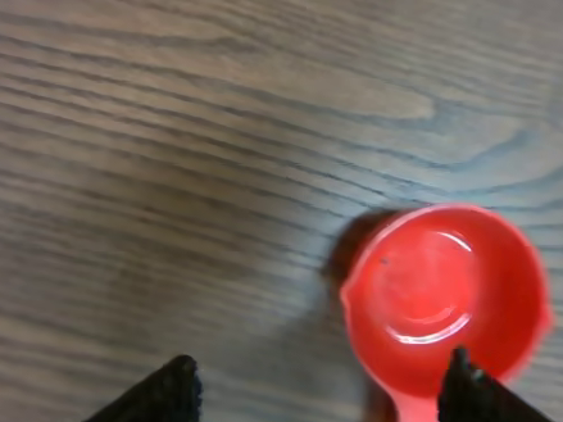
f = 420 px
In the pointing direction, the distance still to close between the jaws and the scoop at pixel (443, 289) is 5.6cm.
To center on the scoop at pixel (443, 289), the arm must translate right.
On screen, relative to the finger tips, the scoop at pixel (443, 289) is higher.
